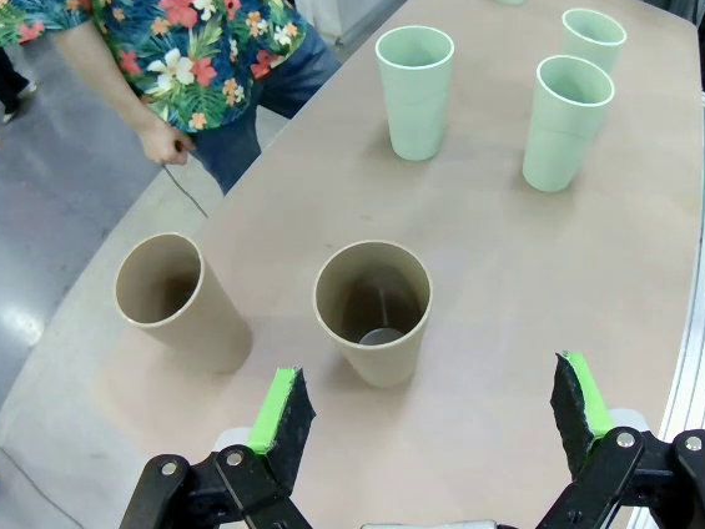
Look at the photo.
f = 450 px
in this photo, which way does the tan cup seen at x=171, y=295 have to slide to end up at the mint cup seen at x=414, y=54: right or left? Answer: Right
Down or up in the picture: which way must the mint cup seen at x=414, y=54 go to end up at the tan cup seen at x=171, y=295? Answer: Down
Can you tell me if the mint cup seen at x=414, y=54 is narrow enough for a gripper that opens to 10 centimetres? Answer yes or no. Answer: Yes
